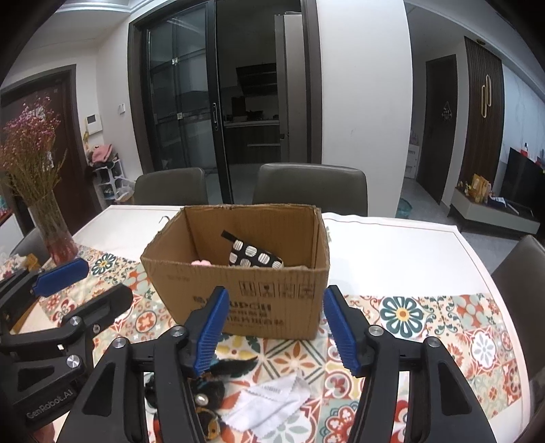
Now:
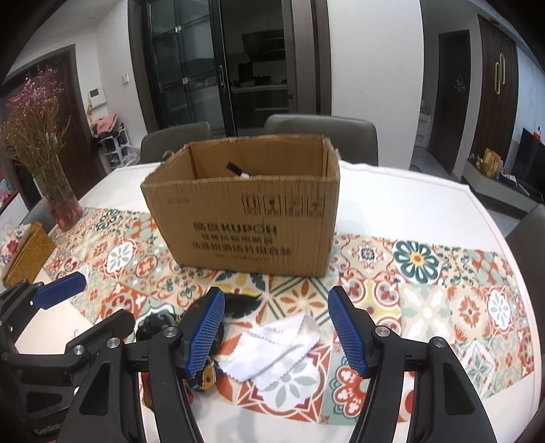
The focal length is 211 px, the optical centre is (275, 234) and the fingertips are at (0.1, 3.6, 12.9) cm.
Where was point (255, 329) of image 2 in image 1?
[253, 388]
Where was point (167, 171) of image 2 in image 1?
[164, 238]
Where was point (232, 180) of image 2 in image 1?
[229, 267]
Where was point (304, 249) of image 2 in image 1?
[295, 321]
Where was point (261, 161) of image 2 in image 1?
[254, 229]
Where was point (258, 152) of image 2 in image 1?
[252, 220]
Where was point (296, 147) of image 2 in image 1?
[289, 216]
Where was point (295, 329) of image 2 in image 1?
[289, 387]
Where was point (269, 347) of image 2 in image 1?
[266, 403]
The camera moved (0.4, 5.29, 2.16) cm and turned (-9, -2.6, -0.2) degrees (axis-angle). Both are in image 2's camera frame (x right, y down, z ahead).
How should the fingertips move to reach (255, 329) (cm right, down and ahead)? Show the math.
Same point in image 1: (253, 388)
Lens distortion: too large to triangulate
Estimated depth: about 23.1 cm
Right of the camera: about -2.3 cm
Down from the camera: about 11.3 cm
From the fingertips = (right, down, depth) - fingertips = (-2.3, 11.3, 23.1) - (0.1, 3.6, 12.9) = (-2.4, 7.7, 10.2) cm
Between the fingers? no
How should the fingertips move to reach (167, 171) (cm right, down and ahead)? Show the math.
Same point in image 1: (164, 238)
Lens distortion: too large to triangulate
Estimated depth: about 26.7 cm
Right of the camera: about -15.8 cm
Down from the camera: about -9.2 cm
From the fingertips = (right, down, depth) - fingertips = (-15.8, -9.2, 26.7) - (0.1, 3.6, 12.9) = (-15.9, -12.8, 13.8) cm
Between the fingers? no
